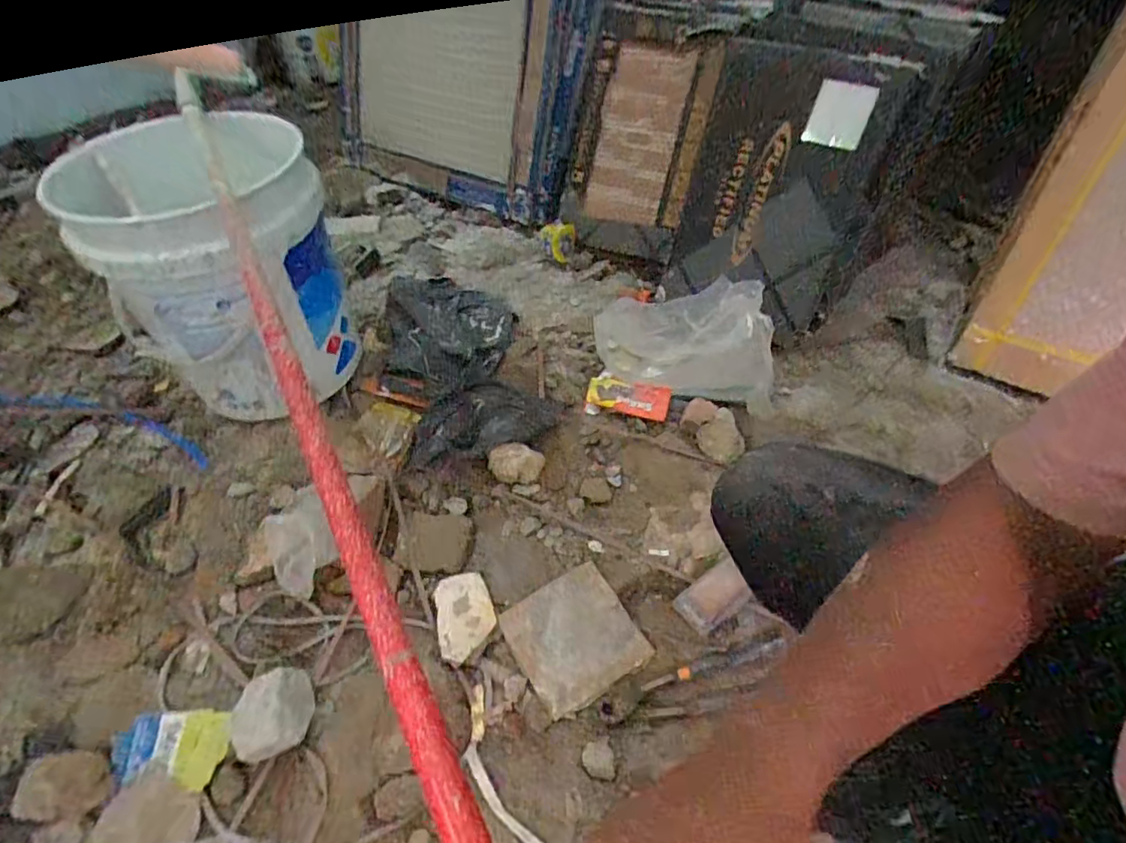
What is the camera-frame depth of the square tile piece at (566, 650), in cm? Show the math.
Opposite edges: (541, 587), (608, 690)
Physical size across the view ≈ 14.6 cm
Size in pixels = √((608 - 541)² + (690 - 587)²) = 123 px
Focal length ≈ 570 px
Depth = focal length · physical size / size in pixels = 570 · 14.6 / 123 = 67.7 cm
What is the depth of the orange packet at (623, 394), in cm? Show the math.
Opposite edges: (586, 389), (670, 405)
Physical size across the view ≈ 13.4 cm
Size in pixels = √((670 - 586)² + (405 - 389)²) = 86 px
Depth = focal length · physical size / size in pixels = 570 · 13.4 / 86 = 88.8 cm
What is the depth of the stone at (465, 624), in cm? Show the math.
Opposite edges: (465, 572), (465, 663)
Physical size across the view ≈ 10.9 cm
Size in pixels = 663 - 572 = 91 px
Depth = focal length · physical size / size in pixels = 570 · 10.9 / 91 = 68.3 cm
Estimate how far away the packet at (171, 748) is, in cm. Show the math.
Opposite edges: (110, 750), (228, 750)
Physical size across the view ≈ 12.3 cm
Size in pixels = 228 - 110 = 118 px
Depth = focal length · physical size / size in pixels = 570 · 12.3 / 118 = 59.4 cm
